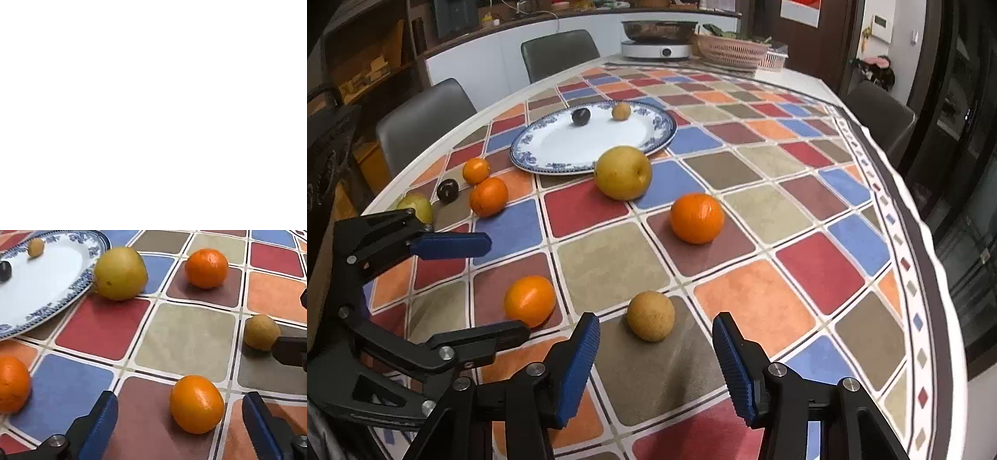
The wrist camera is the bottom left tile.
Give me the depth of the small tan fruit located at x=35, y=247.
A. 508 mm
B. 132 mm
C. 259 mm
C. 259 mm
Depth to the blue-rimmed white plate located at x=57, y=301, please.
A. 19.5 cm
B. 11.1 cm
A. 19.5 cm
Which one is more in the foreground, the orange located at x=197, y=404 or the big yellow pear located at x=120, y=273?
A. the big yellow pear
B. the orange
B. the orange
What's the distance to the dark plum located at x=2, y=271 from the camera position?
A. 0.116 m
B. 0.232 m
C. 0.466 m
B. 0.232 m
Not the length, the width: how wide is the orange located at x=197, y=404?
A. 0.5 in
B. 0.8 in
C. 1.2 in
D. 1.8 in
C. 1.2 in
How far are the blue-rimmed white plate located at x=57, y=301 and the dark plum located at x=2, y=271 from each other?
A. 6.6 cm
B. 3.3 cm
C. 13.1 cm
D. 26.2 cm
C. 13.1 cm
